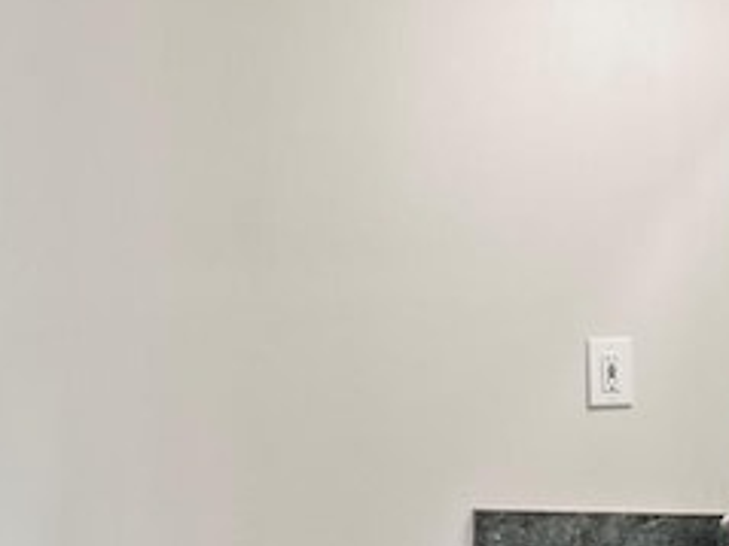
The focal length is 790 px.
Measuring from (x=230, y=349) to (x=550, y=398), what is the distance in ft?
1.99

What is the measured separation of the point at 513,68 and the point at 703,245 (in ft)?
1.57

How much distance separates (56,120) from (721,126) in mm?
1238

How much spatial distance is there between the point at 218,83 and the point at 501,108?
0.53 metres

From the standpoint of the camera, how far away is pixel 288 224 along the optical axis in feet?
4.93

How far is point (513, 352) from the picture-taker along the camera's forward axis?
5.06 ft

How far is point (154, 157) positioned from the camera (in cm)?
148

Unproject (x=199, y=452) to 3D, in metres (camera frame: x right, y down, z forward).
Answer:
(-0.31, 0.34, 1.42)

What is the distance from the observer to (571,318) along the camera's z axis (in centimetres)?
156

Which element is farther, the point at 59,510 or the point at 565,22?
the point at 565,22

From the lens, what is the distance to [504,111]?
1.60m

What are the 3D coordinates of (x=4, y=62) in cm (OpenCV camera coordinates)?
(-68, -39, 146)

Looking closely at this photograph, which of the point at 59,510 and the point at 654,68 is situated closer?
the point at 59,510

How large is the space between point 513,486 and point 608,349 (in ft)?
1.01

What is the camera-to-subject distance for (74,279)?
143 centimetres

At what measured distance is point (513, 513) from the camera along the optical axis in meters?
1.49

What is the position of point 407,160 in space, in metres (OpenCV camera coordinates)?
(0.06, -0.20, 1.56)

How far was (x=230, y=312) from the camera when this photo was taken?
1465 mm

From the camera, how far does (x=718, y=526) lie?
153cm

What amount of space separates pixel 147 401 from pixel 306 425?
0.30 meters
